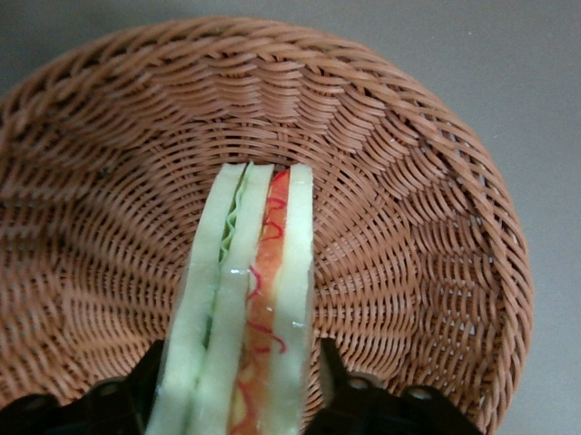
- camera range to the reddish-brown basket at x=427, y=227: 19.3 centimetres
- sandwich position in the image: x=245, y=308
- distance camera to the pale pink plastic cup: can't see any pale pink plastic cup
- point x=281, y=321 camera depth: 13.1 centimetres
